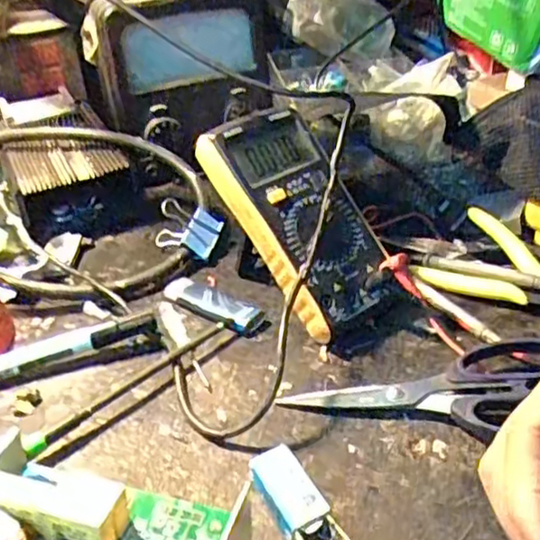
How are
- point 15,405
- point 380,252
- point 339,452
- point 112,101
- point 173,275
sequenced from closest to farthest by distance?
1. point 339,452
2. point 15,405
3. point 380,252
4. point 173,275
5. point 112,101

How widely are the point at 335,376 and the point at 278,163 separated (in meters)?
0.157

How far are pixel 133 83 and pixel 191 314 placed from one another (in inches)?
10.75

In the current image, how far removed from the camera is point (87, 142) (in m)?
0.620

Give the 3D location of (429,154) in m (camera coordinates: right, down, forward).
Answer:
(0.135, -0.097, 0.552)

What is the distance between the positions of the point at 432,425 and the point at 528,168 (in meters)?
0.223

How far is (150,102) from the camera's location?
65.0cm

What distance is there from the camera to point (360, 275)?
461 millimetres

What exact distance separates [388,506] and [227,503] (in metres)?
0.085

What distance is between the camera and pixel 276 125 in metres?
0.485

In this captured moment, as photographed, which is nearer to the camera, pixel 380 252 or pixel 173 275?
pixel 380 252

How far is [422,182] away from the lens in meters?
0.553

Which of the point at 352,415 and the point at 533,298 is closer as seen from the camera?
the point at 352,415

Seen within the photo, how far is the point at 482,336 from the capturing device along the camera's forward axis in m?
0.445

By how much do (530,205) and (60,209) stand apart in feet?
1.353

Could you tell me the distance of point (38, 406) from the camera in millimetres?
425

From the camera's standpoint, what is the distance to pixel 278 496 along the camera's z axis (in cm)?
33.7

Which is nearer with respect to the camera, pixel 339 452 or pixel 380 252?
pixel 339 452

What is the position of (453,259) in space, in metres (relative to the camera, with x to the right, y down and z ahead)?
(0.142, -0.008, 0.509)

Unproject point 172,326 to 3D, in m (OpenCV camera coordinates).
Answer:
(-0.069, 0.040, 0.480)

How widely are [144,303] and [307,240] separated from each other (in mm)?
141

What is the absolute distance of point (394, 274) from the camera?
44.9 centimetres

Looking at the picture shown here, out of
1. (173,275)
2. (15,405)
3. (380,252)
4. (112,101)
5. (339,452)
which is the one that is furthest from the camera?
(112,101)
